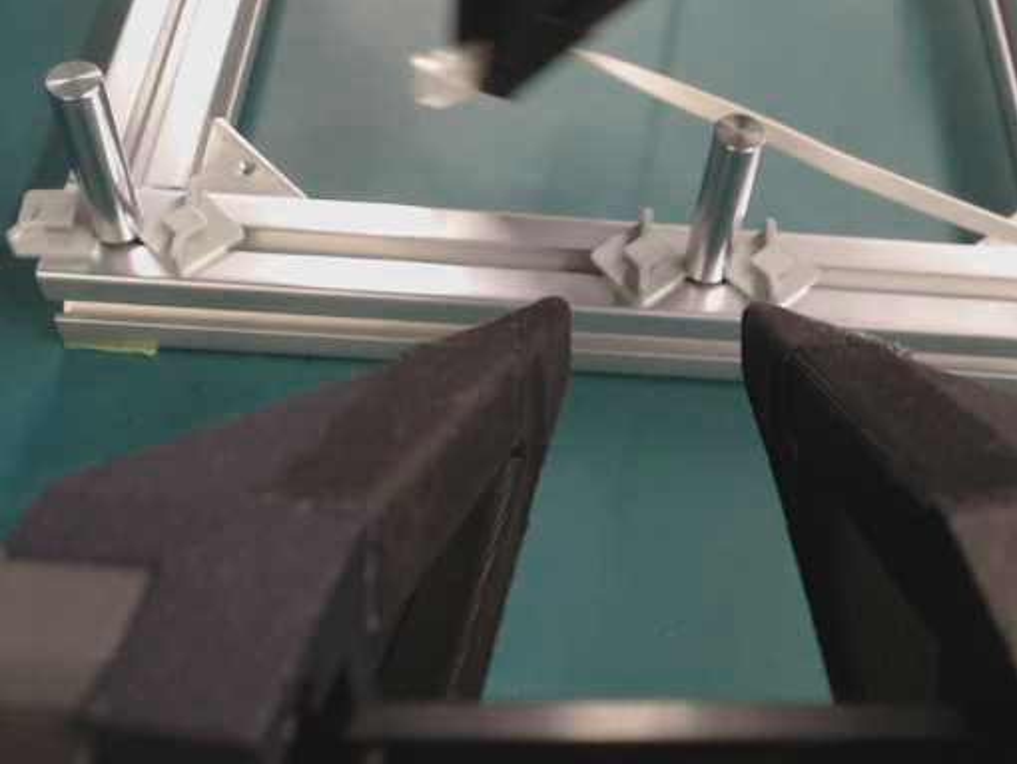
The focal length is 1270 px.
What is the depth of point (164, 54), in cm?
36.1
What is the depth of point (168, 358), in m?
0.323
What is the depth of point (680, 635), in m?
0.293
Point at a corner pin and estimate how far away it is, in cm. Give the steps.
Location: (90, 146)
Edge pixels: (70, 162), (121, 146)
Span in pixels = √((121 − 70)² + (162 − 146)²) = 53 px
Actual span ≈ 1.2 cm
Depth = focal length × actual span / span in pixels = 1270 × 1.2 / 53 = 28.8 cm
